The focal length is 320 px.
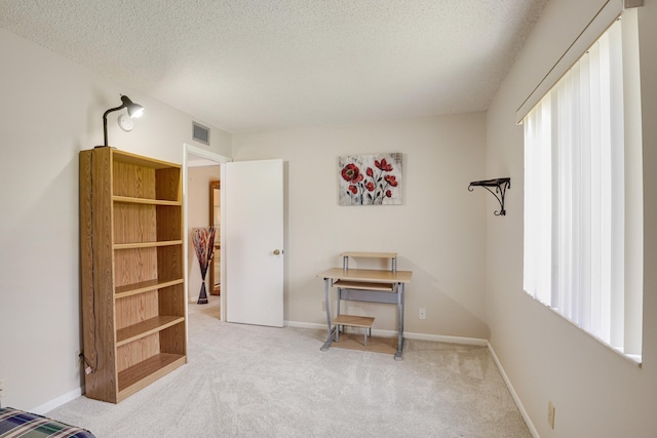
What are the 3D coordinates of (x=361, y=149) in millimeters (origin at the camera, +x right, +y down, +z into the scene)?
(383, -801, 3676)

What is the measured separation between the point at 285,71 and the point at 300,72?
0.36ft

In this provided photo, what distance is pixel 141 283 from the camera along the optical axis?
108 inches

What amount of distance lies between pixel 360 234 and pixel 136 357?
243 cm

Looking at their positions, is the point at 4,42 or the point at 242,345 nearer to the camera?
the point at 4,42

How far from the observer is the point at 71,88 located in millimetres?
2273

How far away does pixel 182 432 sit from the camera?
1.92m

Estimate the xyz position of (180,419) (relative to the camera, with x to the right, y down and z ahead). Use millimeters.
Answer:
(-947, 1278, 2045)

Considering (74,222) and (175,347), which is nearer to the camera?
(74,222)

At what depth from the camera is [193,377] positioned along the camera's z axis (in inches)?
102

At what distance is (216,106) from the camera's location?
125 inches

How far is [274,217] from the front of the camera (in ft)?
12.6

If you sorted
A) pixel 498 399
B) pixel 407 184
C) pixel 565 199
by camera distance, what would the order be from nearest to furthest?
pixel 565 199 < pixel 498 399 < pixel 407 184

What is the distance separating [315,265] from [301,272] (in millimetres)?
208

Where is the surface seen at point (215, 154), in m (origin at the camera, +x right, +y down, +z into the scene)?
(-1.36, -0.77, 3.83)

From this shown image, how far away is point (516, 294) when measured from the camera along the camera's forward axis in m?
2.23

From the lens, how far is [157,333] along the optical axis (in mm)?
2973

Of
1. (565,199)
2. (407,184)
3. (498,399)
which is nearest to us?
(565,199)

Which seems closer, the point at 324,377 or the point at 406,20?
the point at 406,20

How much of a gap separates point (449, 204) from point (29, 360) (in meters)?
3.60

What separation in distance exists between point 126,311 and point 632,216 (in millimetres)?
3189

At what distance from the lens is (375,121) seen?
142 inches

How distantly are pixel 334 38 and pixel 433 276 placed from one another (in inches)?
98.9
